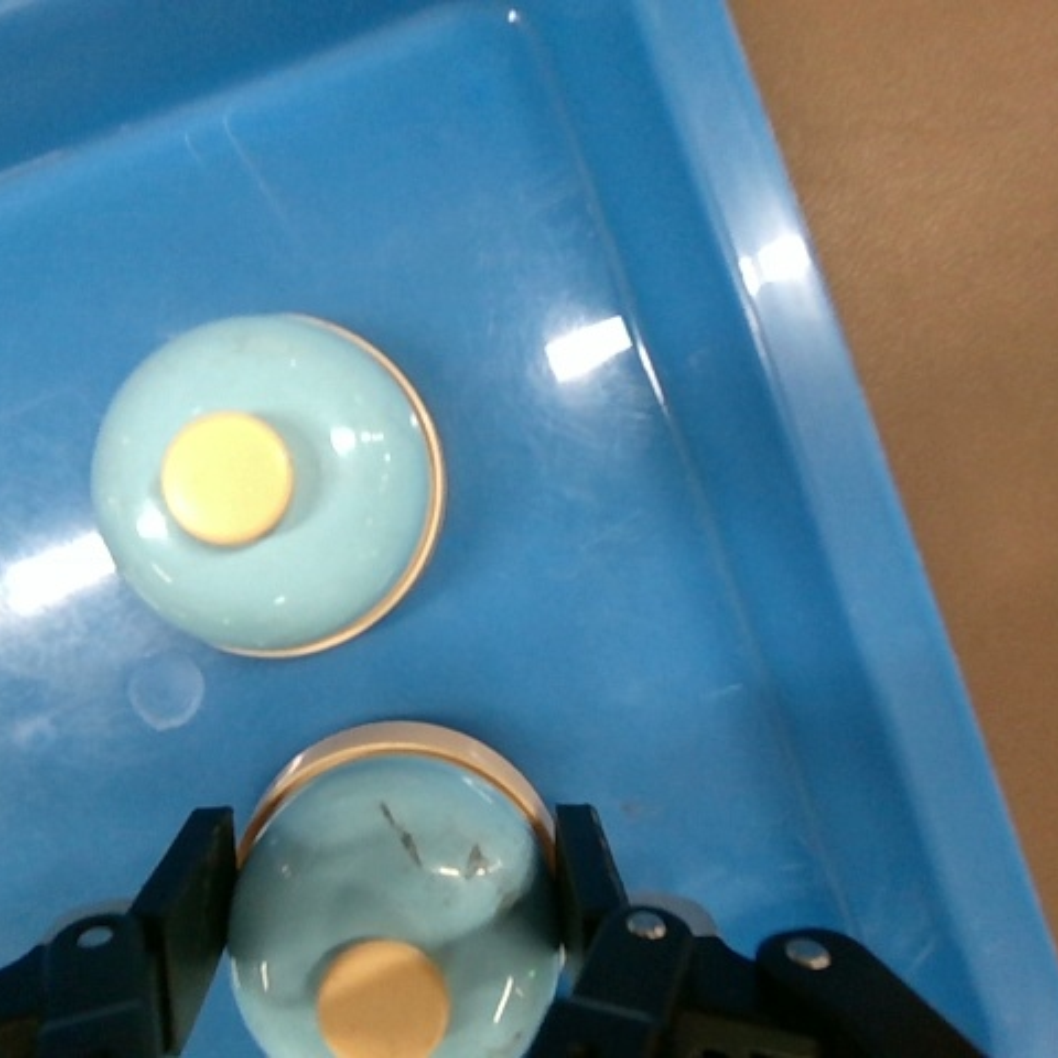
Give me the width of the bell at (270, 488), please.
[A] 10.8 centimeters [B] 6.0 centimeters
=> B
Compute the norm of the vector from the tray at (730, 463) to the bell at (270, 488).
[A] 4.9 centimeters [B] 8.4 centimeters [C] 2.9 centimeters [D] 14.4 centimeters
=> B
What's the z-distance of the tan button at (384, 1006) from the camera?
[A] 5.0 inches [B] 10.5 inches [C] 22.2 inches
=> A
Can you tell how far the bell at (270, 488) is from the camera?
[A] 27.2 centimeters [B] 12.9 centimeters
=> B
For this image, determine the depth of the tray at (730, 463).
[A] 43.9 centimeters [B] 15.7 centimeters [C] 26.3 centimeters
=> B
